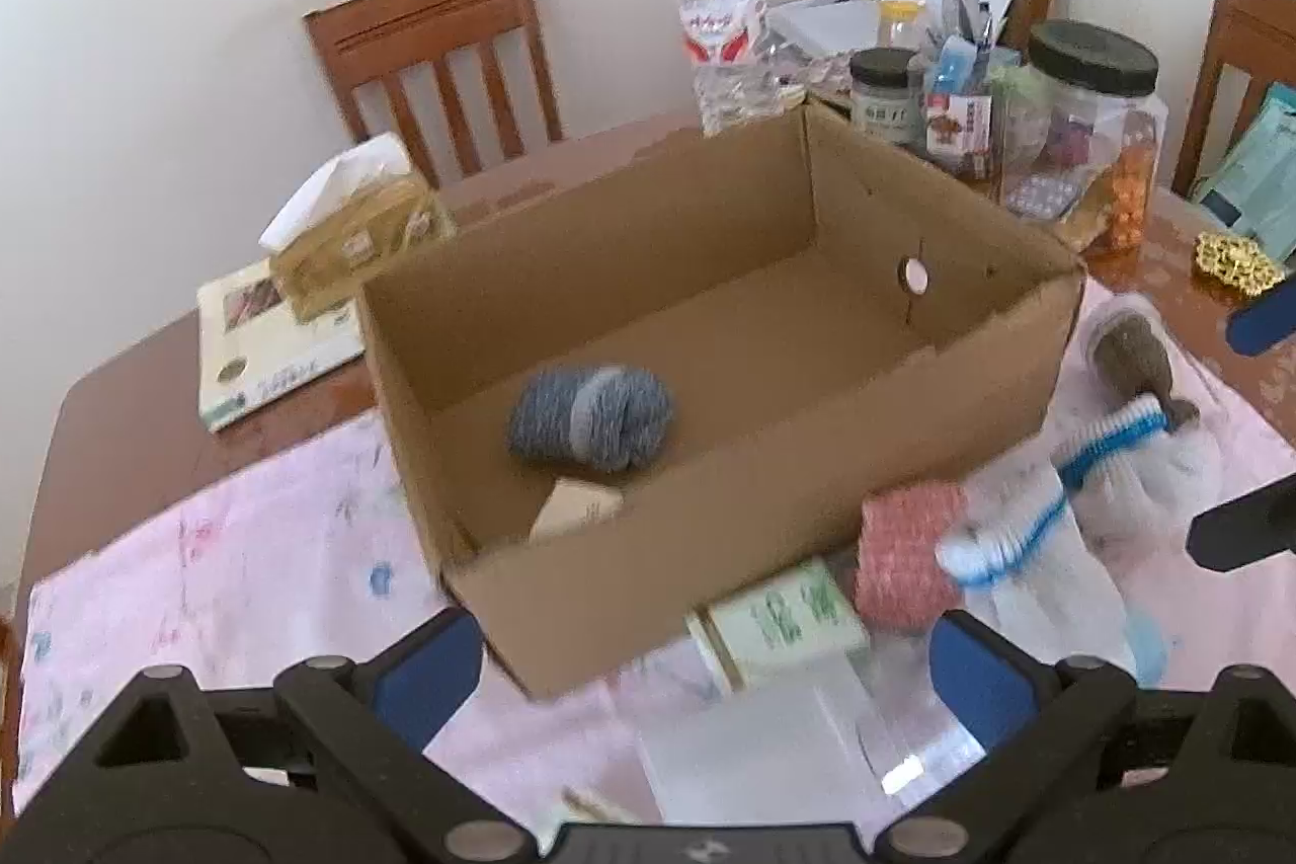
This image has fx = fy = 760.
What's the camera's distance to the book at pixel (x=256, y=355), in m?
I'd estimate 0.486 m.
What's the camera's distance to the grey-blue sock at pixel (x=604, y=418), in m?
I'd estimate 0.364 m.
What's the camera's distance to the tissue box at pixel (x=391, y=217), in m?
I'd estimate 0.492 m.
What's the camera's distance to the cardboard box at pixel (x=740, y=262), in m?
I'd estimate 0.482 m.
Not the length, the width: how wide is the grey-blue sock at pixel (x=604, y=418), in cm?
I'd say 5.0 cm.
